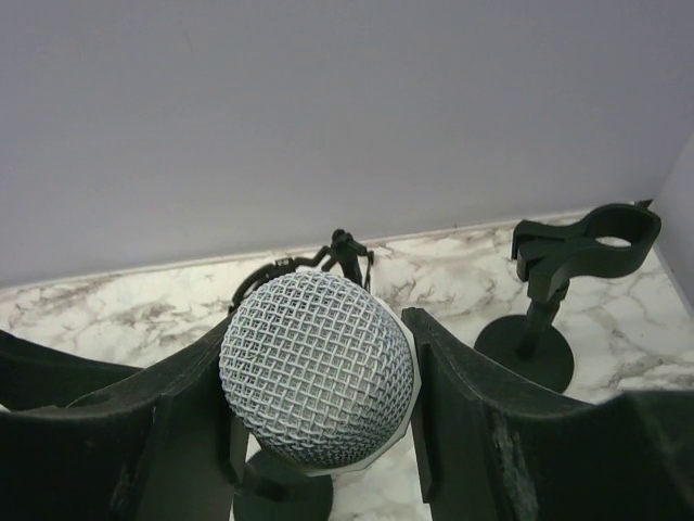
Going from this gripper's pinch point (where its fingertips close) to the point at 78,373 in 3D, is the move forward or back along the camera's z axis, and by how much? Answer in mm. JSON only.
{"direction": "forward", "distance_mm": 102}

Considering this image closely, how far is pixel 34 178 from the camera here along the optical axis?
0.528m

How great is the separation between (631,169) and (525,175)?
0.141 meters

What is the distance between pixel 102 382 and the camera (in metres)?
0.261

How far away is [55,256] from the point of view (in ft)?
2.174

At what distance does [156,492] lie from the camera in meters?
0.070

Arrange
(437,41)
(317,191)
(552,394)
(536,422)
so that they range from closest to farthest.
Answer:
(536,422) < (552,394) < (437,41) < (317,191)

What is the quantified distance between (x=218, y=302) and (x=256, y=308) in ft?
1.809

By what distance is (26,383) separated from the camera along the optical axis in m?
0.238

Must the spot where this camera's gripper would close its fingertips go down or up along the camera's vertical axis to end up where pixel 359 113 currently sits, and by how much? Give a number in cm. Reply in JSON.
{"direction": "up", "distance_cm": 18.5}

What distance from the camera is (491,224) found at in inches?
24.32

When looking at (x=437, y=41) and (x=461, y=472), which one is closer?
(x=461, y=472)

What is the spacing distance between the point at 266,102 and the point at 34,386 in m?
0.336

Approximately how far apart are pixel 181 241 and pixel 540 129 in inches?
20.35

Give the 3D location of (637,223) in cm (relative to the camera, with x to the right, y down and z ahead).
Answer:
(21.1, -2.9, 31.0)

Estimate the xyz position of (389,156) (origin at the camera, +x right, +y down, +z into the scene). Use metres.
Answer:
(0.049, -0.130, 0.524)

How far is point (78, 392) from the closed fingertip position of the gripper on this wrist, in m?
0.201

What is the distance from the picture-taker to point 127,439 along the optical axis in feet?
0.200

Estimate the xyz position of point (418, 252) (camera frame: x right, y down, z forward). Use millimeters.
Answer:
(98, -15, 612)

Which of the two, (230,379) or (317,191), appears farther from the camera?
(317,191)

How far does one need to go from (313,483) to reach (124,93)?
455 millimetres

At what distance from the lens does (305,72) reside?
42.8 centimetres

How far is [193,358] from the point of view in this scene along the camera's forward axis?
0.097 m

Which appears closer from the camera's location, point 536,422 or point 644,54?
point 536,422

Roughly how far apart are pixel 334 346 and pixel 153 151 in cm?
49.6

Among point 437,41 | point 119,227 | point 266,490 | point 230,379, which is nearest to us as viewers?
point 230,379

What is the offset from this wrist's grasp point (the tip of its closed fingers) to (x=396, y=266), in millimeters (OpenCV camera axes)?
(72, -15, 456)
